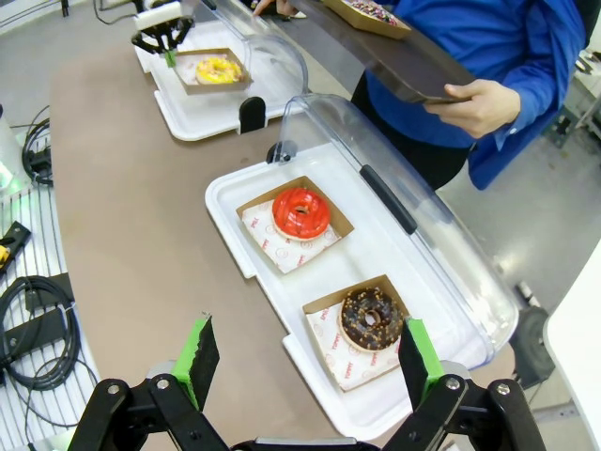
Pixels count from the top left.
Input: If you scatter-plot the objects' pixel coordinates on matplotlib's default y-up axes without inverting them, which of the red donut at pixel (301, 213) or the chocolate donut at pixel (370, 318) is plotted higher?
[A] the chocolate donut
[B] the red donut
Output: [A] the chocolate donut
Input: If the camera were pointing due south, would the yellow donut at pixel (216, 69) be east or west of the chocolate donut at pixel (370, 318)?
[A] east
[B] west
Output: [A] east
